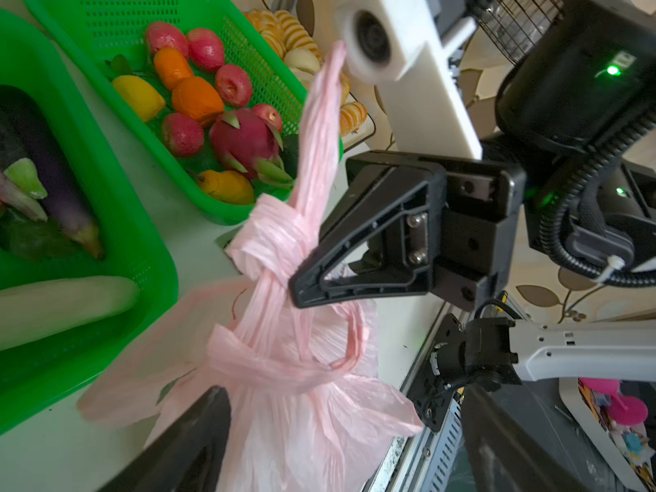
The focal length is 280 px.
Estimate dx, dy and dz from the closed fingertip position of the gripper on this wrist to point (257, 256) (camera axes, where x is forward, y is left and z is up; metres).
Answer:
(0.011, 0.032, 0.047)

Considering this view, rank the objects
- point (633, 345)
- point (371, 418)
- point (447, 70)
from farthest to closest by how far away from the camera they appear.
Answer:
point (633, 345), point (371, 418), point (447, 70)

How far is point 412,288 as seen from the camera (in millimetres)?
147

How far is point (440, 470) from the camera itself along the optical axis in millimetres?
399

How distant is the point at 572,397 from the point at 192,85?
0.908 m

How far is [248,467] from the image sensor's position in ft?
0.418

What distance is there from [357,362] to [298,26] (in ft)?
2.386

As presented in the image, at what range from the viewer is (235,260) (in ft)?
0.355

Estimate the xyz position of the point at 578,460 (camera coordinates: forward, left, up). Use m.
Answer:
(0.530, -0.520, -0.416)

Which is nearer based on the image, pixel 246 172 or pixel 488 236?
pixel 488 236

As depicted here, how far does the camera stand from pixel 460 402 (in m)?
0.468

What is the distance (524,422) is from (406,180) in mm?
628

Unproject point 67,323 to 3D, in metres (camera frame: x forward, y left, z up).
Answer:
(0.269, 0.237, -0.067)

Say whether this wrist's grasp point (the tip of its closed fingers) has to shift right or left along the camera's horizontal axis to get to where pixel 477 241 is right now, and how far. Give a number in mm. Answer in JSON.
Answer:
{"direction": "right", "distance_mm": 67}

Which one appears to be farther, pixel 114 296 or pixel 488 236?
pixel 114 296

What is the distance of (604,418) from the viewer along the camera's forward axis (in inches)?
23.76

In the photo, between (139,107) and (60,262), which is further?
(139,107)

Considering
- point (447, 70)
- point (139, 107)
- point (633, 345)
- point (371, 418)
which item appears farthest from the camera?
point (139, 107)

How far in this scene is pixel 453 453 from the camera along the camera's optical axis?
420 millimetres

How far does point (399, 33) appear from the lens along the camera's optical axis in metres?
0.099

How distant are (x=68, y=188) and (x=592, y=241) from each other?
0.473 m

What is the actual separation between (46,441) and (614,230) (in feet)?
1.564

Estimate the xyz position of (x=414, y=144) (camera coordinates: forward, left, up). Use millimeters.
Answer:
(150, -49, 53)

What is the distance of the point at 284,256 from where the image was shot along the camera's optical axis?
111mm

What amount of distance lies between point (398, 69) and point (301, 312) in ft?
0.349

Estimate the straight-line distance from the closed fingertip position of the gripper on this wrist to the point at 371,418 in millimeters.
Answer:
95

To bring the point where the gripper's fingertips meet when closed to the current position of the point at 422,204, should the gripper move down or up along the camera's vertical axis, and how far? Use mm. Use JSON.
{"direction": "up", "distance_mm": 69}
